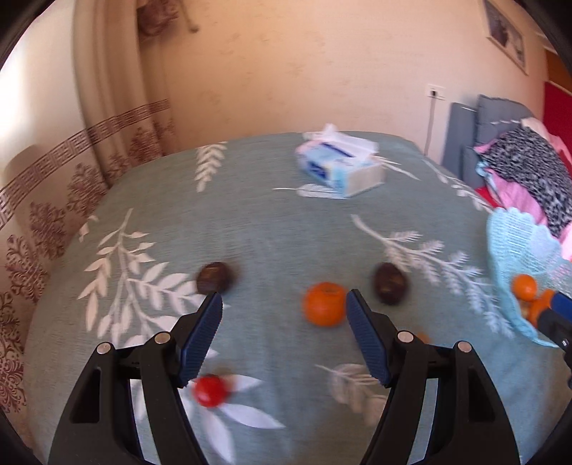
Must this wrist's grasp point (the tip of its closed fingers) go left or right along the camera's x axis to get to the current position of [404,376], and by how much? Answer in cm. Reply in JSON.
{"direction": "right", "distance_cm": 3.9}

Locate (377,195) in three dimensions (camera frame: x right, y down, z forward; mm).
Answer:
(145, -63, 315)

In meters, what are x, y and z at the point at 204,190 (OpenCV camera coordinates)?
(-0.134, -0.078, 0.352)

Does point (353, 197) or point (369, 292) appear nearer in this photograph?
point (369, 292)

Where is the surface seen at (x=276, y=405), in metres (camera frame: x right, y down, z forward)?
(-0.005, 0.127, 0.130)

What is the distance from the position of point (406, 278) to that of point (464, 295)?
8.8 cm

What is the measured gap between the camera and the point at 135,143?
561mm

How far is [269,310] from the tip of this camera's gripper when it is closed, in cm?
7.3

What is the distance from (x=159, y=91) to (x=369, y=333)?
1.101 meters

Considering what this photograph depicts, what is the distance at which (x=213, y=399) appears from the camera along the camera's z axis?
0.120 meters

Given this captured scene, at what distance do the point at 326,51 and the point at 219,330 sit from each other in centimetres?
116.9

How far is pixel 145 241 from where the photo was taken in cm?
26.4

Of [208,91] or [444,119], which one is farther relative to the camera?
[444,119]

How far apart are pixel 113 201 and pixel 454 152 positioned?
5.775 feet

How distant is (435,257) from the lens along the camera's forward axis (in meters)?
0.222

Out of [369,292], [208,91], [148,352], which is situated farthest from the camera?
[208,91]

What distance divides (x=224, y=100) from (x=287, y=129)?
1.135ft

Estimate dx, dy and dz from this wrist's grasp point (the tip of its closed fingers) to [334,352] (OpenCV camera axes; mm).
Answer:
(42, 61, 30)

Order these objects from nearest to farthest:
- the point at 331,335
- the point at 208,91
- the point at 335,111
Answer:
the point at 331,335
the point at 208,91
the point at 335,111

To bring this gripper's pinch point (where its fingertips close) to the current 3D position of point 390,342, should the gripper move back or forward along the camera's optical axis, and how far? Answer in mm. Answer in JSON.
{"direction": "back", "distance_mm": 59}

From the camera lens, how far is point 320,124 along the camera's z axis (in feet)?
3.321

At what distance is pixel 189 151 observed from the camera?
44.2cm

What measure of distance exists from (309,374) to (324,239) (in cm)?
15.4

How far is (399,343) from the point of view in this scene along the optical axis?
6.8 cm

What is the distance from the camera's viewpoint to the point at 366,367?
14.7 cm

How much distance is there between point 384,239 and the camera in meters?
0.249

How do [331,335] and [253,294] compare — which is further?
[253,294]
